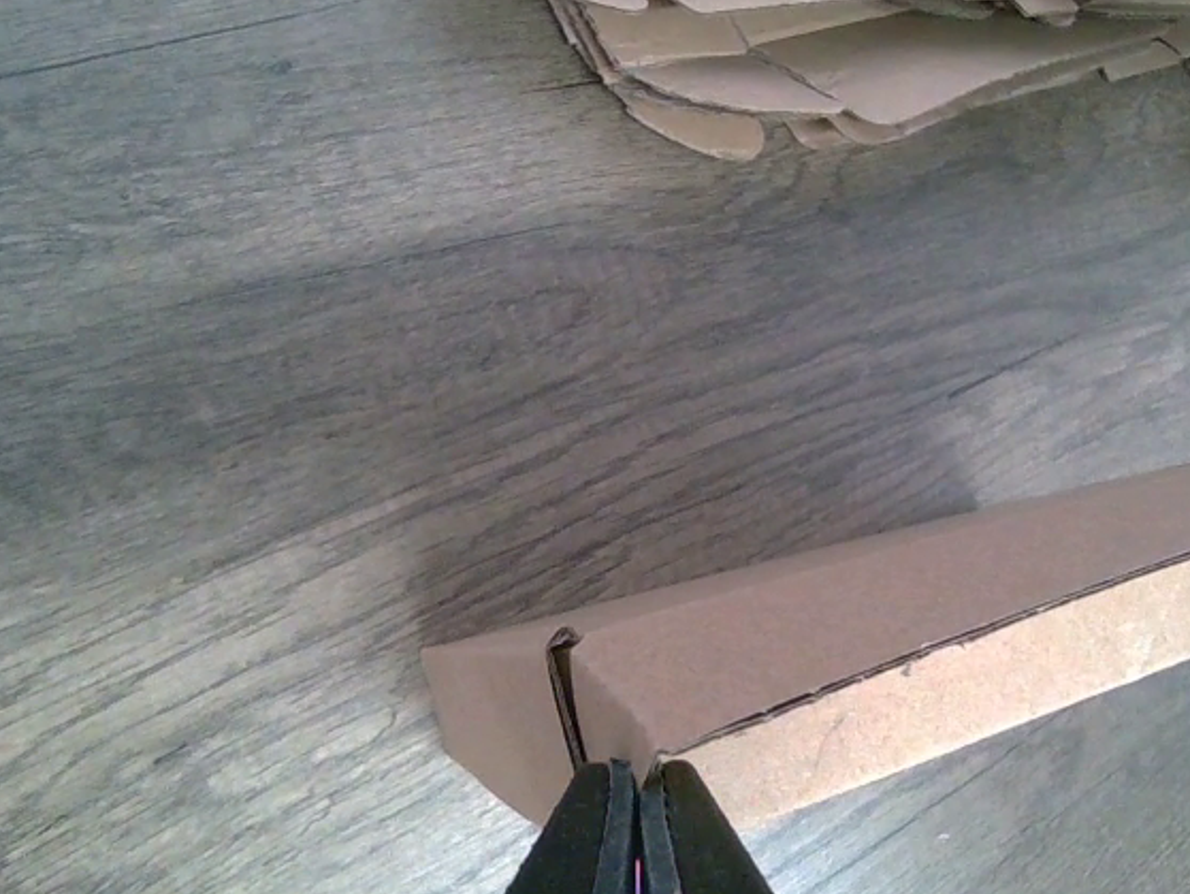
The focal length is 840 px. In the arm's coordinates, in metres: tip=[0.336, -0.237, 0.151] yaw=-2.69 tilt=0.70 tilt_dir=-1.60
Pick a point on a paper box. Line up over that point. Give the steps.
Paper box: pixel (805, 675)
Where the gripper would land: (522, 757)
Error right in the image ≈ 0.027 m
Error up in the image ≈ 0.014 m
Image right, in the arm's axes = (cos(yaw), sin(yaw)) = (cos(-2.69), sin(-2.69)) = (-0.900, -0.436)
Image up, in the arm's axes = (-sin(yaw), cos(yaw)) = (0.436, -0.900)
Move = error right × image right + error up × image up = 0.027 × (-0.900, -0.436) + 0.014 × (0.436, -0.900) = (-0.018, -0.024) m
Goal = tip + move = (0.336, -0.237) + (-0.018, -0.024) = (0.318, -0.261) m
Distance to move = √((-0.018)² + (-0.024)²) = 0.030 m
Lined up before the move (within 0.02 m)? 0.030 ≥ 0.02, so no
